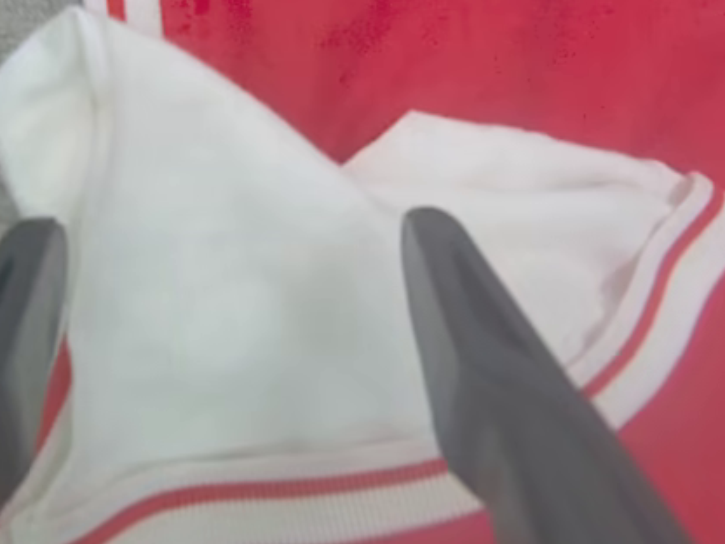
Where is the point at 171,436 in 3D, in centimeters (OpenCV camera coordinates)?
(-3.1, 2.7, 14.1)

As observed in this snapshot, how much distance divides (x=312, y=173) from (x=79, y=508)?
0.066 m

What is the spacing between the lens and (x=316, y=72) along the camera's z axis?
0.168 meters

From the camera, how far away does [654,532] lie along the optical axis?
7.0 cm

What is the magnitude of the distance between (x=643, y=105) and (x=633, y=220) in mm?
36

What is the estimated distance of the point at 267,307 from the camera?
0.141 metres

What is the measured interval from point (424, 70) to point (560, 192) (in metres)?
0.037

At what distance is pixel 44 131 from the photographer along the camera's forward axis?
13.4cm

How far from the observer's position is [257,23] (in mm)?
164

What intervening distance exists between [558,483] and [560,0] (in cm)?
14.6

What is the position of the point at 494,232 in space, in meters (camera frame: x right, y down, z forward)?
(0.025, -0.008, 0.168)

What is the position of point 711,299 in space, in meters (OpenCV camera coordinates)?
(0.074, 0.005, 0.192)

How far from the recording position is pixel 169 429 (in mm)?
141

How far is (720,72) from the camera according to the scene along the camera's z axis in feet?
0.693

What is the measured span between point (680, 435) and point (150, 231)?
12.3 centimetres

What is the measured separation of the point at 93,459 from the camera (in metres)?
0.138

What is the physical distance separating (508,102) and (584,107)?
20 millimetres

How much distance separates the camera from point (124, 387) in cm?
13.8
